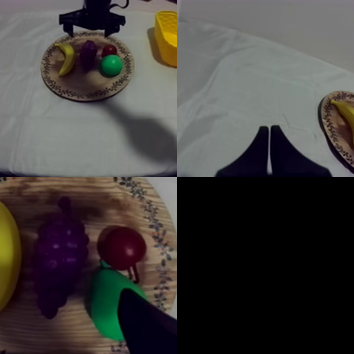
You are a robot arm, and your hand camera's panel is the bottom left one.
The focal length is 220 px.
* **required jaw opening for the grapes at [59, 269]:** 5.2 cm
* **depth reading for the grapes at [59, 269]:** 20.4 cm
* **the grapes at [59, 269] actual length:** 13.4 cm
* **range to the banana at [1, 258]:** 22.6 cm
